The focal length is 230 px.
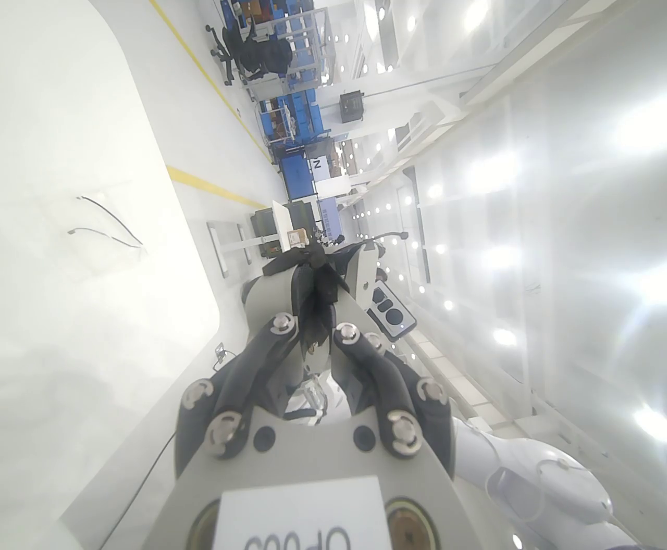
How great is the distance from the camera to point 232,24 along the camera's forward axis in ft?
12.183

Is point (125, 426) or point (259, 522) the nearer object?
point (259, 522)

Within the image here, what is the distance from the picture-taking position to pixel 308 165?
6370 millimetres

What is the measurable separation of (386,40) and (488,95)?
2.550m

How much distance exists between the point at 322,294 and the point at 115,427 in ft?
1.045

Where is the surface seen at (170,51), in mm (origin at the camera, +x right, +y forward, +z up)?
(-1321, 2046, 1951)

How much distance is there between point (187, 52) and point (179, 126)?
1.208 meters

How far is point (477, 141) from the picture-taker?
4747mm

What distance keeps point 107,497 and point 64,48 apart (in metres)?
1.276

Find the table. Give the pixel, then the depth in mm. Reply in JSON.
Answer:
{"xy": [78, 130], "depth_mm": 301}

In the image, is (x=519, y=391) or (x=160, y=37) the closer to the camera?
(x=160, y=37)

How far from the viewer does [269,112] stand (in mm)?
5375

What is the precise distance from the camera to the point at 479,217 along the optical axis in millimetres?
4881

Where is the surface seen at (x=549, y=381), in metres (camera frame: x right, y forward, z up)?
(4.170, 4.244, -1.977)

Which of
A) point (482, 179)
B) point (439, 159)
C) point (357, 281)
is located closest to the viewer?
point (357, 281)

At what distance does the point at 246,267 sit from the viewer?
269.7cm

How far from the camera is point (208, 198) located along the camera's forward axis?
213.6cm

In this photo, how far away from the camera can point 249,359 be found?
82mm
